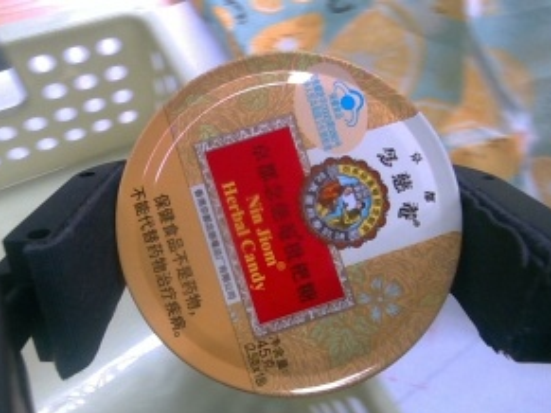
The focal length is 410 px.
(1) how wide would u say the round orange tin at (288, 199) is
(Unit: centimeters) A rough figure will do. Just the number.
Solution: 6
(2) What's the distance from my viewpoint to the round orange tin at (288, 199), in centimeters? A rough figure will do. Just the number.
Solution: 8
